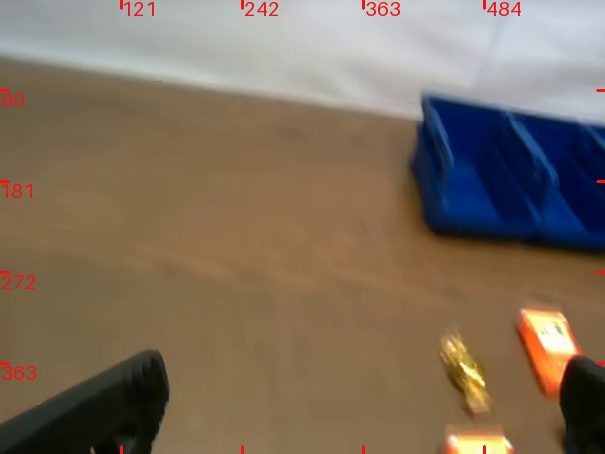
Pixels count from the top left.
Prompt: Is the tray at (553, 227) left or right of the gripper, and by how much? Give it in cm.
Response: 16.6 centimeters right

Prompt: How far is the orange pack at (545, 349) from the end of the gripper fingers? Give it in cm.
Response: 24.9 centimeters

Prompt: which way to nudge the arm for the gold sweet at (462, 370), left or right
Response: right

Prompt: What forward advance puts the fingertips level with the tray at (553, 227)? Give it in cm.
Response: 27.9 centimeters

